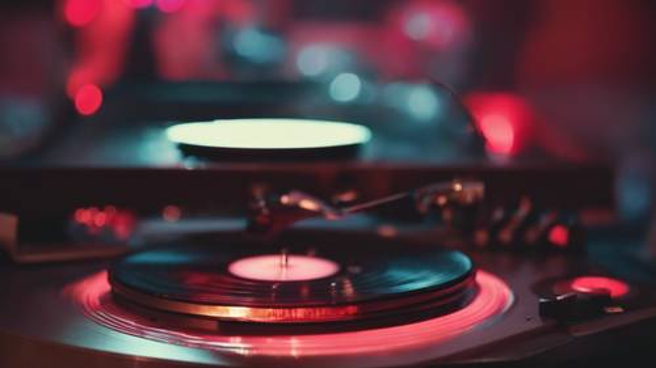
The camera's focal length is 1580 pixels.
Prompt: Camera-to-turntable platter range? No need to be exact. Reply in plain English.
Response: Measured from the camera, the turntable platter is 1.3 m away.

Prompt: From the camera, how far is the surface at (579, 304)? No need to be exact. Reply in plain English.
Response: Along the camera's viewing axis, the surface at (579, 304) is 1.3 m out.

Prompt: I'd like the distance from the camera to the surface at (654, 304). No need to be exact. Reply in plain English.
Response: Seen from the camera, the surface at (654, 304) lies at a depth of 1.3 m.

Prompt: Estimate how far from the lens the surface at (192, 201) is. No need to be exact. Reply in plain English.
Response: The depth at the surface at (192, 201) is 1.6 m.

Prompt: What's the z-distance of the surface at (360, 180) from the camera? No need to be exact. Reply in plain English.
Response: In camera coordinates, the surface at (360, 180) has a depth of 1.6 m.

